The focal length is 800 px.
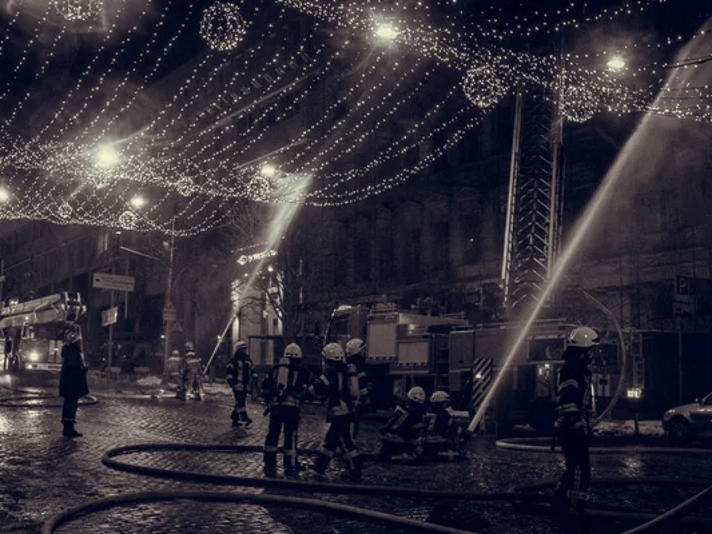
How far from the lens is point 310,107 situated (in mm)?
43170

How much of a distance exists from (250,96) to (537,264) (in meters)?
30.3

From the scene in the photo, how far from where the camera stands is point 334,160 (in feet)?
134

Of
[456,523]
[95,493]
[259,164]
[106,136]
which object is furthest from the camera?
[106,136]

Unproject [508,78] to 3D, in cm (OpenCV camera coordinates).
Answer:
(452, -561, 2382)

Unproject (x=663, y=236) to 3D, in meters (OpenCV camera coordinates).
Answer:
(10.06, -0.98, 26.31)

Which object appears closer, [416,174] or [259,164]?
[416,174]

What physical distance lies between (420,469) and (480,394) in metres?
5.67

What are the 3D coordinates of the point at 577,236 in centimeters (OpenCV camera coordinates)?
(796, -108, 2883)

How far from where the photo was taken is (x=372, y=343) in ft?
69.3

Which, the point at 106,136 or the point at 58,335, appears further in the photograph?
the point at 106,136

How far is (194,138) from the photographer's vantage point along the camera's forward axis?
54575mm

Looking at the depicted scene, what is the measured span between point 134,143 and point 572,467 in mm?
45884

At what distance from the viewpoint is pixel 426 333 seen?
19.9m

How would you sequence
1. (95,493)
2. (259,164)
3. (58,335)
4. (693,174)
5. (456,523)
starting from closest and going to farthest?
1. (456,523)
2. (95,493)
3. (693,174)
4. (58,335)
5. (259,164)

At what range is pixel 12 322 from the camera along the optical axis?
125 ft

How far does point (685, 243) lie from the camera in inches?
1000

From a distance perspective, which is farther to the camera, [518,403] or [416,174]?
[416,174]

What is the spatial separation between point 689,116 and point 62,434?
50.1ft

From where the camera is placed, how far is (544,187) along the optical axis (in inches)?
822

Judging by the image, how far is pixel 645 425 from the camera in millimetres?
20447

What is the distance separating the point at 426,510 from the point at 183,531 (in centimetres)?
260

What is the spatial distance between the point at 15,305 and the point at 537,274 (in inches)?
1151
